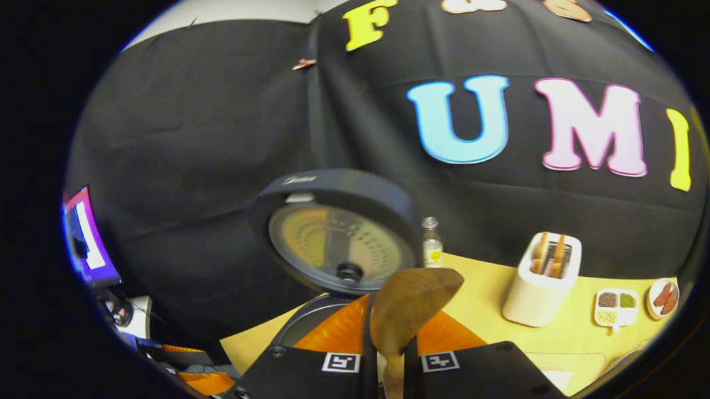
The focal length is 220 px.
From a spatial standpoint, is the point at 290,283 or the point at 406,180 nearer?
the point at 406,180

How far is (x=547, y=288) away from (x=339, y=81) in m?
0.97

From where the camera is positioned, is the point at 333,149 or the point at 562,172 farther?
the point at 333,149

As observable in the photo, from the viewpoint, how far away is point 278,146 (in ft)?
3.03

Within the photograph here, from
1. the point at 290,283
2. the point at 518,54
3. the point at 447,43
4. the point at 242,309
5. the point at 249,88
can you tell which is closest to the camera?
the point at 518,54

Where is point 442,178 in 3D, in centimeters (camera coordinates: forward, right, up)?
(67.7, 28.8, 8.1)

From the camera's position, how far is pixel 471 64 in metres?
0.46

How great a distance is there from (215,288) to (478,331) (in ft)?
3.66

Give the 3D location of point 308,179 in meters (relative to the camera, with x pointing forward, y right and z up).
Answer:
(0.211, -0.047, 0.022)

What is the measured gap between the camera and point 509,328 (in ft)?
0.98

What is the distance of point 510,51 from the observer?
14.01 inches

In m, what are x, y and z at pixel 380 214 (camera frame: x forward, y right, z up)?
(0.193, 0.023, -0.015)

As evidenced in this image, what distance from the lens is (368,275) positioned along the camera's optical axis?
12.61 inches

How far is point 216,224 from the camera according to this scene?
2.947 ft

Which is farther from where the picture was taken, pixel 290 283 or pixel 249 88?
pixel 290 283

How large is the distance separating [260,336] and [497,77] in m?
1.04

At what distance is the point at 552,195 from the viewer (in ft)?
1.41

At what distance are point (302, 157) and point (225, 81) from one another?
2.122 feet

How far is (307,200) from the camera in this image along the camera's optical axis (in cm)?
20.9

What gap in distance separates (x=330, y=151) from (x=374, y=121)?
0.872 feet

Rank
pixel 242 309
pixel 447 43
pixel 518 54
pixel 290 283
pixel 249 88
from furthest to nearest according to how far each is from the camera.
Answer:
pixel 290 283, pixel 242 309, pixel 249 88, pixel 447 43, pixel 518 54

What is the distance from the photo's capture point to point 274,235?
30.4 centimetres

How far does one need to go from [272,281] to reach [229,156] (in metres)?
0.78
